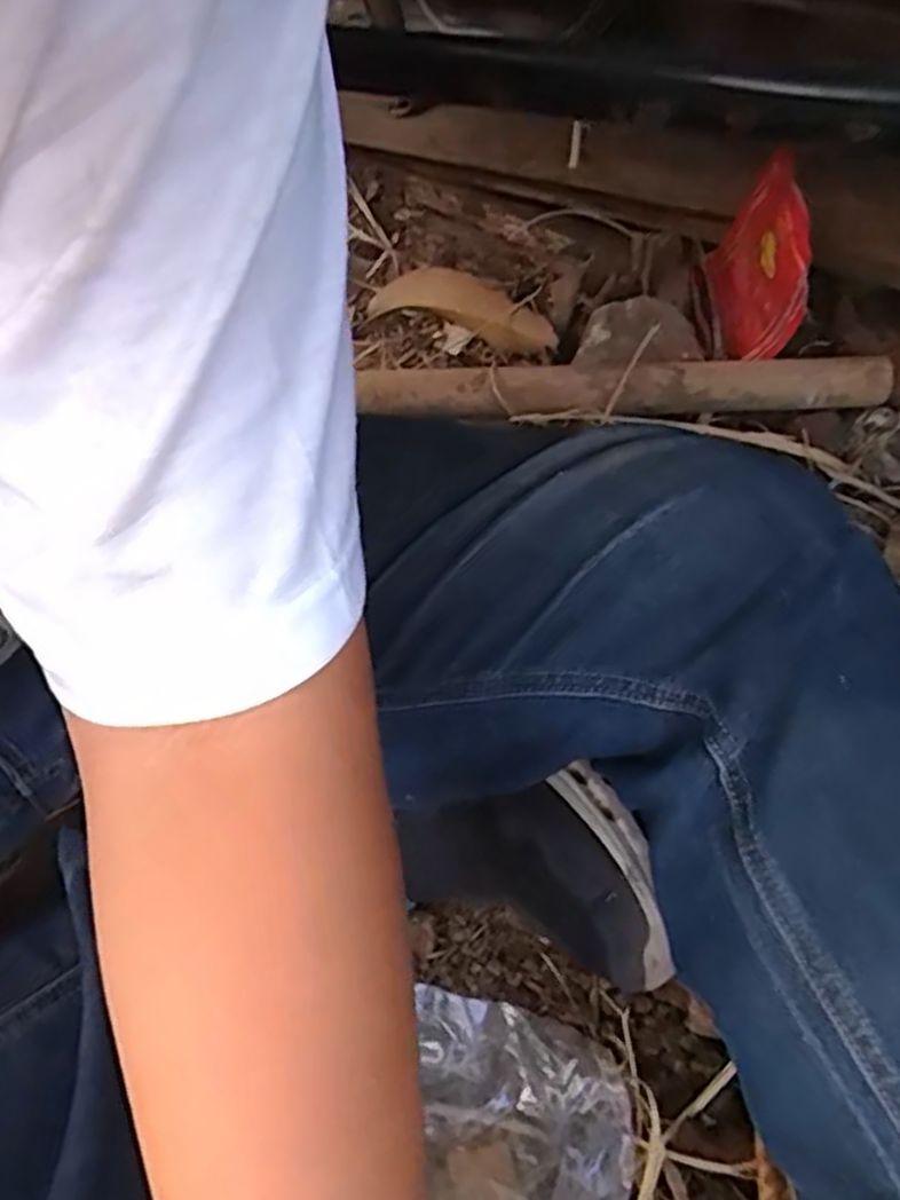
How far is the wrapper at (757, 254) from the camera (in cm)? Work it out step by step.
Edge pixels: (774, 152), (773, 358)
Real size ≈ 16.9 cm
Size in pixels = √((774 - 773)² + (358 - 152)²) = 206 px
Focal length ≈ 860 px
Depth = focal length · real size / size in pixels = 860 · 16.9 / 206 = 70.6 cm
